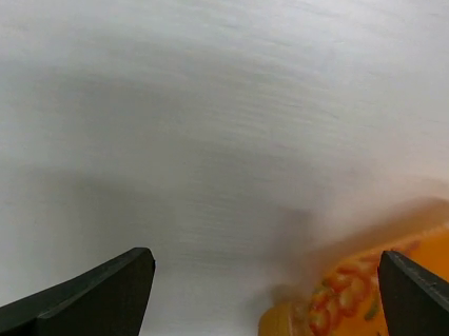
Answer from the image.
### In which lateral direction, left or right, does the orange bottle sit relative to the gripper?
right

